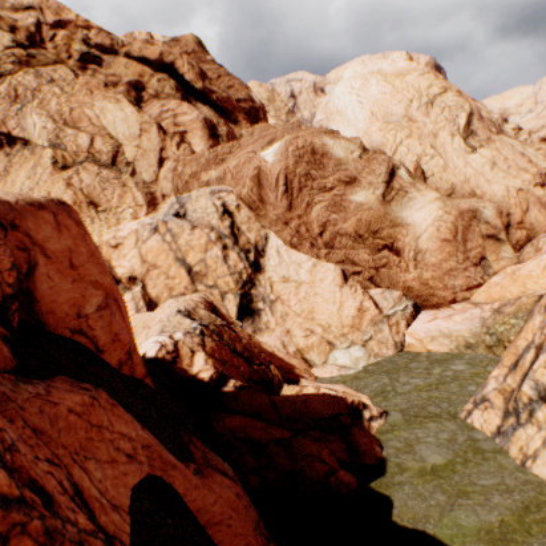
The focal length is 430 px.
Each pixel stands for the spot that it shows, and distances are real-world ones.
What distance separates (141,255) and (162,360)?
14023 millimetres

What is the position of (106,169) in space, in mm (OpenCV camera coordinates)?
(-12508, -7661, 35485)

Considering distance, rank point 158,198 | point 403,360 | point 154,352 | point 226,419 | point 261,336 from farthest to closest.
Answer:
point 158,198 → point 261,336 → point 403,360 → point 154,352 → point 226,419

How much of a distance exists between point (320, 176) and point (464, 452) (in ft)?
64.9

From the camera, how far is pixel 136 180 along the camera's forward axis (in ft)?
119

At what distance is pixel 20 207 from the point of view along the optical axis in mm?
8799

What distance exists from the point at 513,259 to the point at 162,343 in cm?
2338

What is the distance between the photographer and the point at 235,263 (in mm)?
27145

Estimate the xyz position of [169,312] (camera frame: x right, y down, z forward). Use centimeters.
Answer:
(-439, 182, 1886)

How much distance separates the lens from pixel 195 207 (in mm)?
28945

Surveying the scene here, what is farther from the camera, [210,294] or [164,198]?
[164,198]

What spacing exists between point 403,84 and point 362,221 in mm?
13885

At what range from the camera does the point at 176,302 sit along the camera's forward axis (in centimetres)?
2452

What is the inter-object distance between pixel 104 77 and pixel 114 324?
37667mm

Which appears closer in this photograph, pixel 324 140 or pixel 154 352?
pixel 154 352

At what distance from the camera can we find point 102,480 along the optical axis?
18.5 ft

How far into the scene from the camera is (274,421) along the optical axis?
15115 mm

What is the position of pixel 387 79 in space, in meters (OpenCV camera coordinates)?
(9.69, -15.90, 36.88)

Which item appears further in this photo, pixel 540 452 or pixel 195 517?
pixel 540 452

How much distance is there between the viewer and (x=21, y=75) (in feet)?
120

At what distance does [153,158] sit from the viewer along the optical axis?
37.7 meters

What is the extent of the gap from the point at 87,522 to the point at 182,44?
5566 centimetres

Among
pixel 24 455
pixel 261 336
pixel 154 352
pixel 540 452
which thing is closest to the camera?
pixel 24 455
